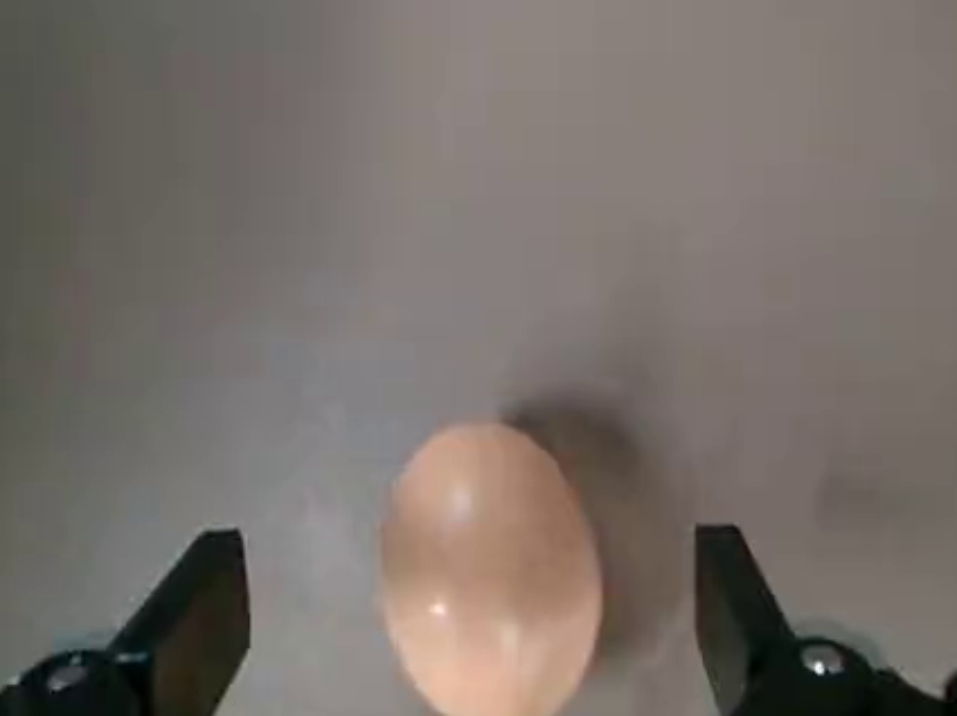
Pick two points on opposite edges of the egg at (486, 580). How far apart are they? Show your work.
Actual span ≈ 4.2 cm
Edges: (381, 580), (600, 580)
Span in pixels = 600 - 381 = 219 px
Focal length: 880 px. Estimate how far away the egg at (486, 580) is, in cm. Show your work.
Distance = focal length · actual span / span in pixels = 880 · 4.2 / 219 = 16.9 cm
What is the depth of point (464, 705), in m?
0.156
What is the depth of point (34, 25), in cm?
24.6
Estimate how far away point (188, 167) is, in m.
0.227
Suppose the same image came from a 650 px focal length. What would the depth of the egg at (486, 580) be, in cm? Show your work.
Distance = focal length · actual span / span in pixels = 650 · 4.2 / 219 = 12.5 cm
